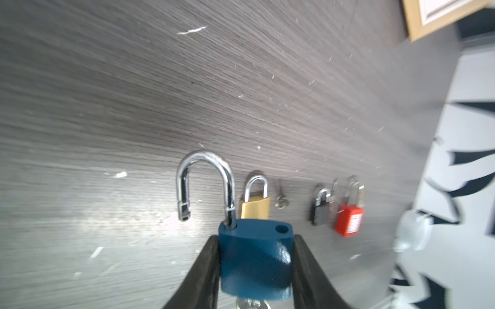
Q1. If the blue padlock near (255, 242) gets picked up only if it is not farther from the camera than the grey padlock near (320, 207), does the blue padlock near (255, 242) get picked up?
A1. Yes

Q2. After spinning the image a half circle, would the red padlock near (351, 213) lie left or right of centre?
A2. Left

Q3. If this scene were split into depth-ordered layers for compositing, would the layer for the blue padlock near (255, 242) sit below the layer for the red padlock near (351, 213)?
A3. No

Q4. If you sort the red padlock near (351, 213) and the blue padlock near (255, 242) by x ascending, which is at index 0, the red padlock near (351, 213) or the blue padlock near (255, 242)?
A4. The blue padlock

Q5. If the arm drove the camera straight at either of the red padlock near (351, 213) or the brass padlock near (255, 205) at the same speed, which would leave more time to stop before impact?
A5. The red padlock

